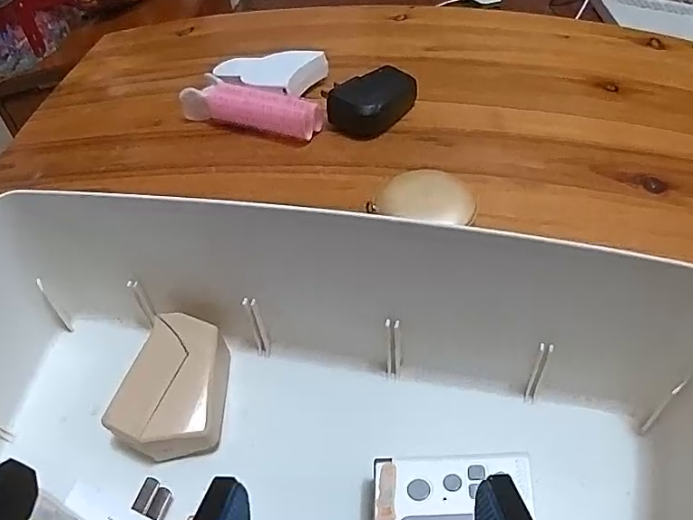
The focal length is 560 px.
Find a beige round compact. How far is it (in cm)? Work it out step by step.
Pixel: (429, 197)
Opposite edges: (381, 188), (475, 203)
Span in the image = √((475 - 381)² + (203 - 188)²) = 95 px
Physical span ≈ 4.9 cm
Distance = focal length · physical span / span in the image = 560 · 4.9 / 95 = 28.9 cm
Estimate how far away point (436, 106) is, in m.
0.345
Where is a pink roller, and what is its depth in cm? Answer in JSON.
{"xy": [257, 113], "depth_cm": 32.8}
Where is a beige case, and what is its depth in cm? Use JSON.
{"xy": [175, 386], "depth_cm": 21.4}
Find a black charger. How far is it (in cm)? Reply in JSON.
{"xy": [372, 102], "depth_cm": 31.4}
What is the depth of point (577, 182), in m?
0.296
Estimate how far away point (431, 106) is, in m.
0.345
